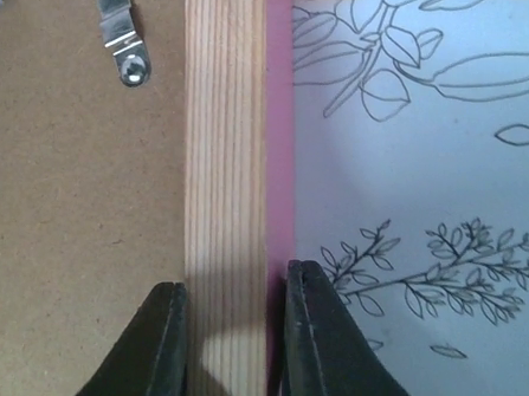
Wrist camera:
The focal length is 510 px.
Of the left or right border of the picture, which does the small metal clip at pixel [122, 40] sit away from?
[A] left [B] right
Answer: [B]
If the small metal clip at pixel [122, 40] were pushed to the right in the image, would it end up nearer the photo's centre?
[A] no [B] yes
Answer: [B]
